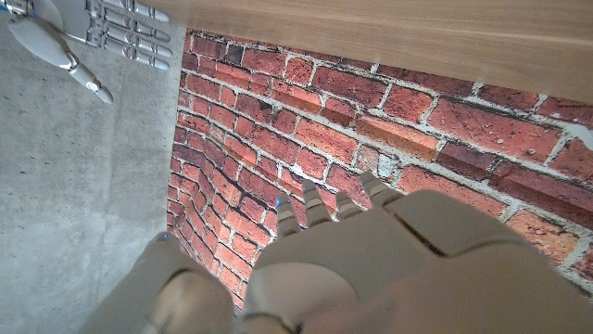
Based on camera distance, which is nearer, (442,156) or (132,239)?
(442,156)

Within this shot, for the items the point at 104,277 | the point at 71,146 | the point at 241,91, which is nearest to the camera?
the point at 241,91

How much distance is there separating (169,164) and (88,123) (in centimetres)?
30.8

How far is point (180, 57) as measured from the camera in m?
0.840

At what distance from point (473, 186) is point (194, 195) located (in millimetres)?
869

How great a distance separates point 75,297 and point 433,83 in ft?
5.255

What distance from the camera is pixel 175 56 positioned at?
832mm

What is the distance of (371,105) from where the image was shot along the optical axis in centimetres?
48.2

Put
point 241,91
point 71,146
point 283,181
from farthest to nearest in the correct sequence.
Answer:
1. point 71,146
2. point 241,91
3. point 283,181

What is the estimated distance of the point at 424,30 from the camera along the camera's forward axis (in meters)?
0.290

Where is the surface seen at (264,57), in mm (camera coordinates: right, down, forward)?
(-83, -319, 627)

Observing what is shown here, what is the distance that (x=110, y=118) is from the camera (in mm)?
791

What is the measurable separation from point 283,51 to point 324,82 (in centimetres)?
16.0

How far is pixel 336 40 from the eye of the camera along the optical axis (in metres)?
0.432

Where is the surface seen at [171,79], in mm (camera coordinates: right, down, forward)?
(-498, -355, 857)

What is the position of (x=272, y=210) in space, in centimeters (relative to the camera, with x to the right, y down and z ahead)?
(-5.8, 10.5, 62.8)

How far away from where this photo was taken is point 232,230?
718 mm

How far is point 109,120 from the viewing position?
0.792 m

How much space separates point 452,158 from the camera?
0.414m

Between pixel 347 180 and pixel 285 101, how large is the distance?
270mm

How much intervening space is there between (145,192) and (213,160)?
481mm

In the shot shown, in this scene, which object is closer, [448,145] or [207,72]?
[448,145]
